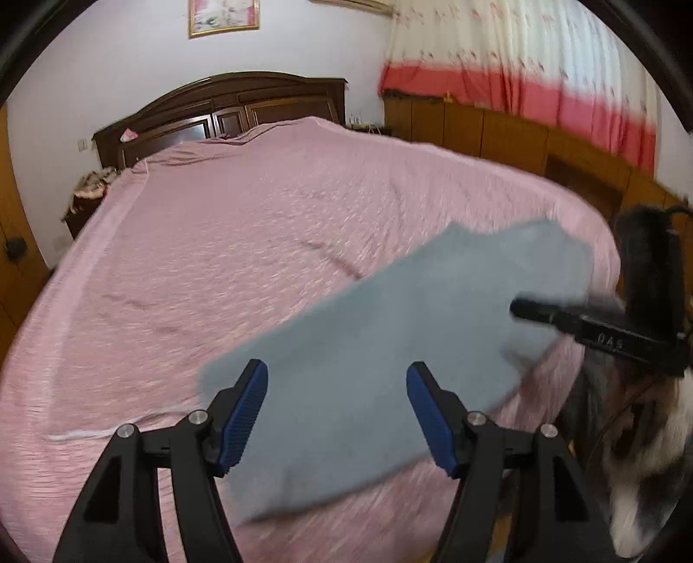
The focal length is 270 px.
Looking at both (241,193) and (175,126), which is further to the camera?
(175,126)

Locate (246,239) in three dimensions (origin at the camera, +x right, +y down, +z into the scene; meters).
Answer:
(-0.145, -0.091, 0.411)

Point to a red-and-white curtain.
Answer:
(520,65)

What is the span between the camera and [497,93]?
4.396ft

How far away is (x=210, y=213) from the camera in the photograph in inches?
20.85

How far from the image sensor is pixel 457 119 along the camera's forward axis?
1652 millimetres

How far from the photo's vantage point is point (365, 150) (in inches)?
34.66

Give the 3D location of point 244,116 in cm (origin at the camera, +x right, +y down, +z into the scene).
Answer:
(-74.8, -146.5, 173.2)

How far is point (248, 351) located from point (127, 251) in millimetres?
469

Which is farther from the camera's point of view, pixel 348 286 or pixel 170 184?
pixel 170 184

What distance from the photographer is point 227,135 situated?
1.719 metres

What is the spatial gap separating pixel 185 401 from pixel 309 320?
0.480 ft

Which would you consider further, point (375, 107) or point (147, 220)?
point (375, 107)

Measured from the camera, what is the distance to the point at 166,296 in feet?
1.058

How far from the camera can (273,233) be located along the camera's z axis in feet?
1.369

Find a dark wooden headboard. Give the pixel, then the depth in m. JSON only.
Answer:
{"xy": [225, 104], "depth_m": 1.637}

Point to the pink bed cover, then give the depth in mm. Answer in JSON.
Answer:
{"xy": [217, 260], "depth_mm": 373}

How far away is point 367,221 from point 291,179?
331mm

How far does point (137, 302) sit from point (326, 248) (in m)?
0.298

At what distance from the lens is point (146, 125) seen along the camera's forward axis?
54.86 inches
